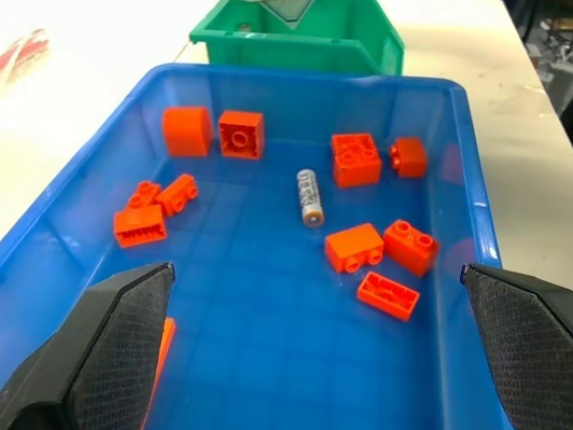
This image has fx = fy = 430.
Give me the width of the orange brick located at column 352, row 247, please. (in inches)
0.9 in
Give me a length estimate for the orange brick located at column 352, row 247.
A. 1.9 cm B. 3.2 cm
B
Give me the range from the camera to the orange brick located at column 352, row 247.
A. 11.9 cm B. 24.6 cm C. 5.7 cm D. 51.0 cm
B
